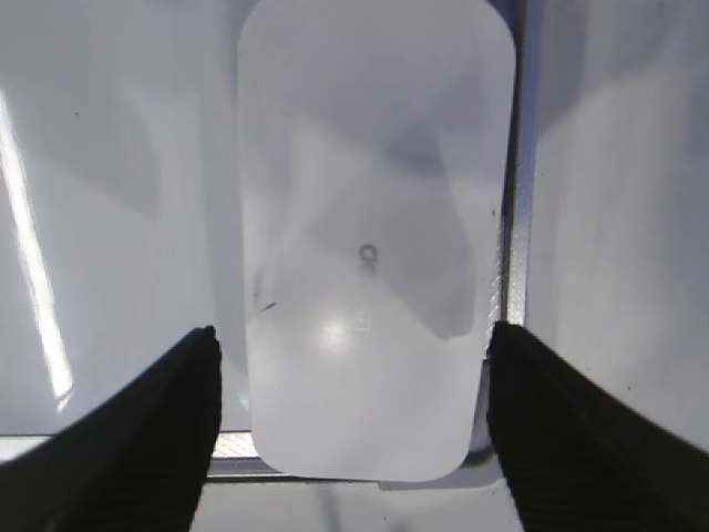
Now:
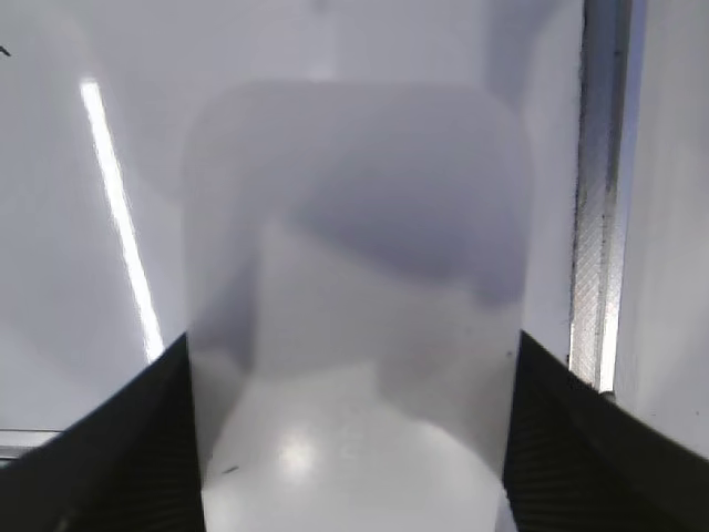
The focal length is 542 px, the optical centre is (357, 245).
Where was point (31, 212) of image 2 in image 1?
out of view
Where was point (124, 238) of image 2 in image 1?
out of view
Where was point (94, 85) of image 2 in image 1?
out of view
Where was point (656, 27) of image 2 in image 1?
out of view
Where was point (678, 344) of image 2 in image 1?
[604, 298]
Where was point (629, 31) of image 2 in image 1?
out of view
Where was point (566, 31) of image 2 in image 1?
out of view
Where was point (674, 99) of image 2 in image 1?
out of view
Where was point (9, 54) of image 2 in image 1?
out of view
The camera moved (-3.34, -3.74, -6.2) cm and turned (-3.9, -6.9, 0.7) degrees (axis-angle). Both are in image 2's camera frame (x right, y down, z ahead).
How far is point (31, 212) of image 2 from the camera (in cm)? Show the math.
Match in image 1: out of view, so can't triangulate
Depth by eye ≈ 23.6 cm
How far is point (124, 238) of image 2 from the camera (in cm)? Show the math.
Match in image 1: out of view, so can't triangulate
Depth by eye ≈ 23.6 cm
